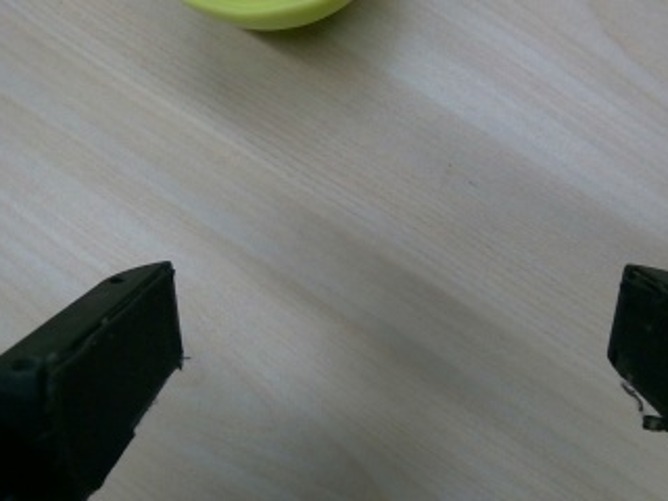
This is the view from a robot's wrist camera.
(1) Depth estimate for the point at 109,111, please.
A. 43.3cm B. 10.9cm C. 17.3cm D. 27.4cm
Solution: C
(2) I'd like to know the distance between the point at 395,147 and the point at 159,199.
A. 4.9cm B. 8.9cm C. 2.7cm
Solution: B
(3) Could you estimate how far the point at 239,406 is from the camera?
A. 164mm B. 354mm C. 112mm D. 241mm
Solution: A
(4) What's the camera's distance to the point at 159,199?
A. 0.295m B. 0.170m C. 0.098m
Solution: B
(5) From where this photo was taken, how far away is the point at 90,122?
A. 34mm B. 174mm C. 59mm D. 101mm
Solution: B
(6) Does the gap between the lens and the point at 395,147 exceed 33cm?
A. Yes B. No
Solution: B
